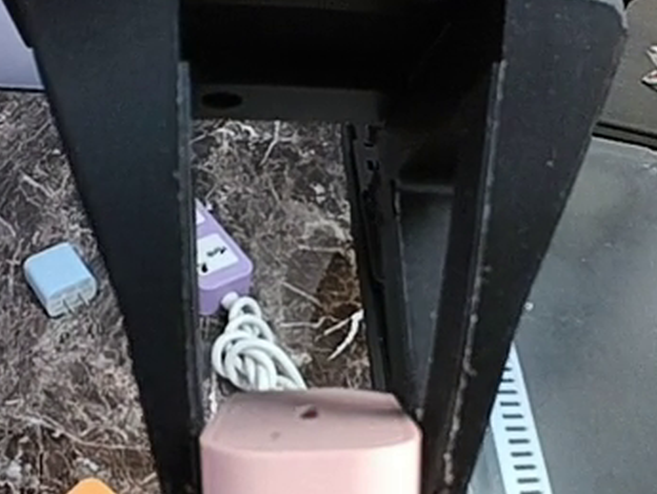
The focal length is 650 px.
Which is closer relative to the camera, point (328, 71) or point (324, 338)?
point (328, 71)

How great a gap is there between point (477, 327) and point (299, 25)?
6.2 cm

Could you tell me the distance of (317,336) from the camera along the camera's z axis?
499mm

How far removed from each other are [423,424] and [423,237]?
0.04 meters

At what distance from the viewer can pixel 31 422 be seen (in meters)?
0.40

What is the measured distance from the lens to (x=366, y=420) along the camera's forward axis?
0.278ft

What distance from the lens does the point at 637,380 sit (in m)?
0.53

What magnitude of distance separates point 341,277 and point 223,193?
0.14m

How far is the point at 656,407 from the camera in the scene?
51.3 centimetres

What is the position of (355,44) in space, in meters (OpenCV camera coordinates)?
(0.005, -0.038, 0.119)

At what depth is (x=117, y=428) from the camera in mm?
409

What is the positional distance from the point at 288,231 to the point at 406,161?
458mm

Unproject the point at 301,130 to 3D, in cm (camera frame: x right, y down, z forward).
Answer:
(-2.8, -12.3, 68.5)

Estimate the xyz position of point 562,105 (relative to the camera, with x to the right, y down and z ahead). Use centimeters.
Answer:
(3.0, -1.8, 8.0)

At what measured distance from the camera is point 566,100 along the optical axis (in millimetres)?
80

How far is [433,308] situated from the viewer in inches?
4.34

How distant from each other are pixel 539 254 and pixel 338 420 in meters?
0.04

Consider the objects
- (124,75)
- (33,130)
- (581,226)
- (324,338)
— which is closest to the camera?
(124,75)

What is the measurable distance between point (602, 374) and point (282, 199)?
329 mm

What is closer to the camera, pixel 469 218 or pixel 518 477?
pixel 469 218

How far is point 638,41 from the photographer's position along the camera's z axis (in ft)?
10.94

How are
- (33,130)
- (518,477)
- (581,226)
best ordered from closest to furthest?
(518,477) < (33,130) < (581,226)

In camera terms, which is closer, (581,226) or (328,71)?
(328,71)
